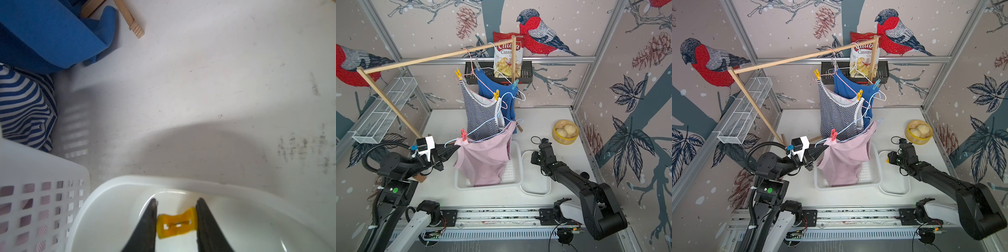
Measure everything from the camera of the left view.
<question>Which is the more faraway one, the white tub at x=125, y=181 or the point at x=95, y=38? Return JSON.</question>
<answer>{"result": "point at x=95, y=38"}</answer>
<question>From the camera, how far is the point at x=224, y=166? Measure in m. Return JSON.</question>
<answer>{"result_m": 0.133}</answer>
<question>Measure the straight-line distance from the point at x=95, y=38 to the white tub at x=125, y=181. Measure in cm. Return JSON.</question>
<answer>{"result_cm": 17.8}</answer>
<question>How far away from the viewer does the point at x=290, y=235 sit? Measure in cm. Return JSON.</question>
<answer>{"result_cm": 10.2}</answer>
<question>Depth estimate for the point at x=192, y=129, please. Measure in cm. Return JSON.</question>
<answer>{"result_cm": 15.3}</answer>
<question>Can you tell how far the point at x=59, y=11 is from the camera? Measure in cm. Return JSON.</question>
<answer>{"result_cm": 15.4}</answer>
